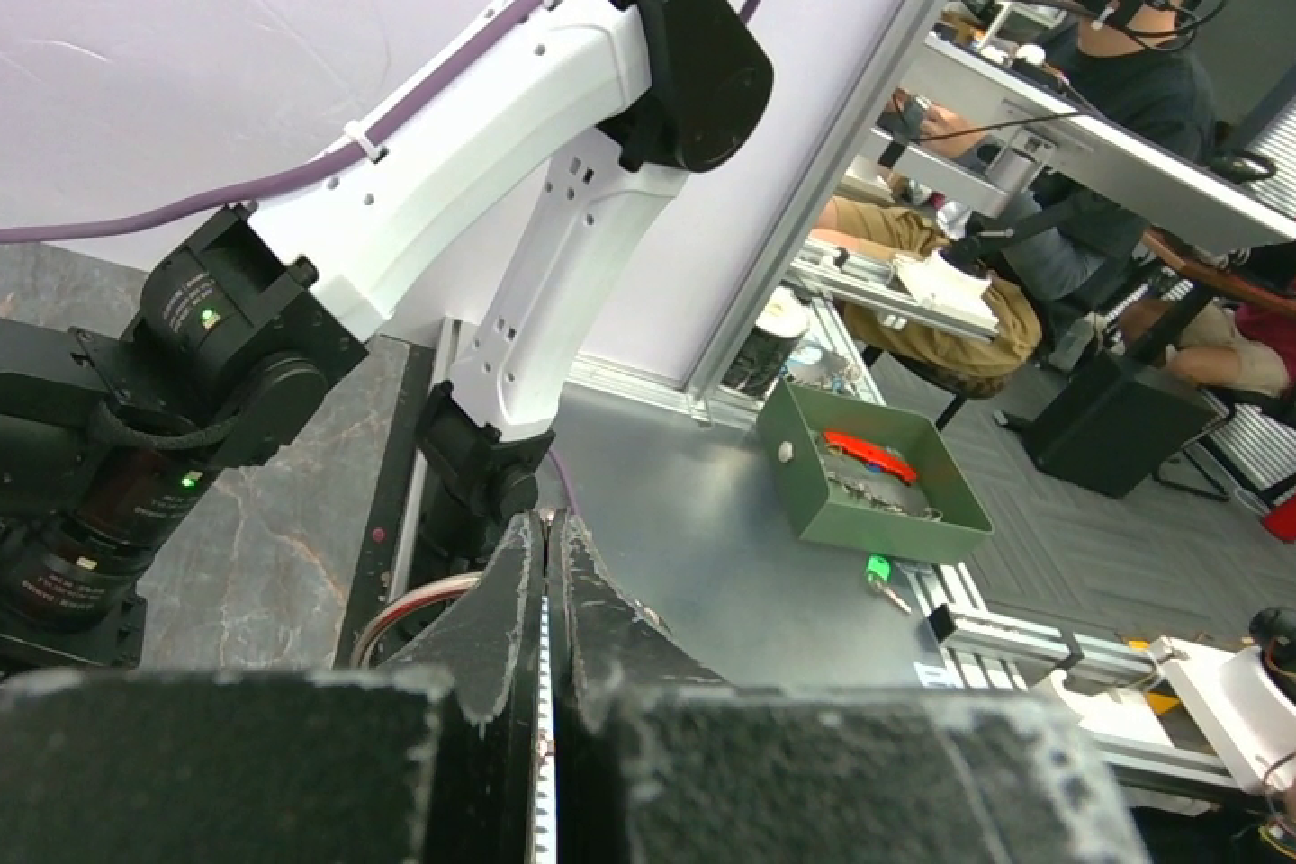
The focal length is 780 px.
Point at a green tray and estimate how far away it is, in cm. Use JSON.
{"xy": [834, 521], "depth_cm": 74.9}
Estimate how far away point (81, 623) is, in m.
0.34
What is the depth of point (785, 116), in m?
0.70
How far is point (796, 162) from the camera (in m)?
0.73
